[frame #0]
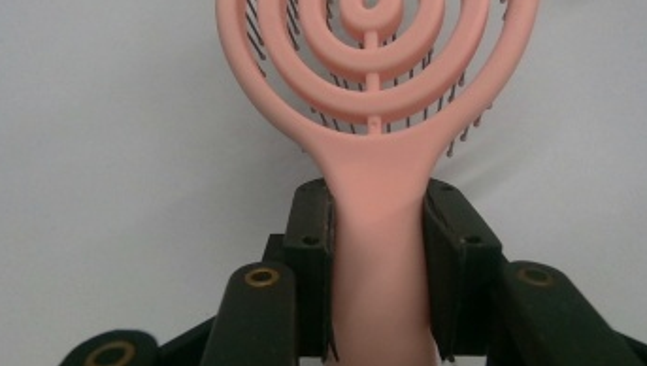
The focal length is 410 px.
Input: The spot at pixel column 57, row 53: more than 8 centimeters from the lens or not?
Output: Yes.
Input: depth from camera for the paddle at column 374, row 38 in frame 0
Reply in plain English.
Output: The scene depth at the paddle at column 374, row 38 in frame 0 is 8.3 centimeters.
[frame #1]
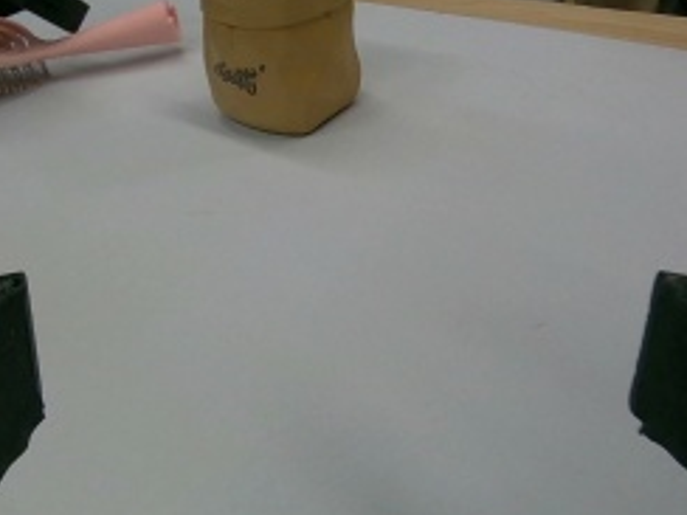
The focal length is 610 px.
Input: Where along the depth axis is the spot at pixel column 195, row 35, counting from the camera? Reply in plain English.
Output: The range from the camera to the spot at pixel column 195, row 35 is 45.9 centimeters.
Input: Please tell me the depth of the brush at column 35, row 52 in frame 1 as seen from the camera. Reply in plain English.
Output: The camera sees the brush at column 35, row 52 in frame 1 at a depth of 40.4 centimeters.
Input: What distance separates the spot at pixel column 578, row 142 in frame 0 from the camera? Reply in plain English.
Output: The spot at pixel column 578, row 142 in frame 0 sits 14.9 centimeters from the camera.
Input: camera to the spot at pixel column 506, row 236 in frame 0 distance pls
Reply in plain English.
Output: From the lens, the spot at pixel column 506, row 236 in frame 0 is about 13.7 centimeters away.
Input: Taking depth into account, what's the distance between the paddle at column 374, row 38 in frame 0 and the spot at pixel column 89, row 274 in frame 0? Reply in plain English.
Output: Measured in 3D, the distance from the paddle at column 374, row 38 in frame 0 to the spot at pixel column 89, row 274 in frame 0 is 12.1 centimeters.
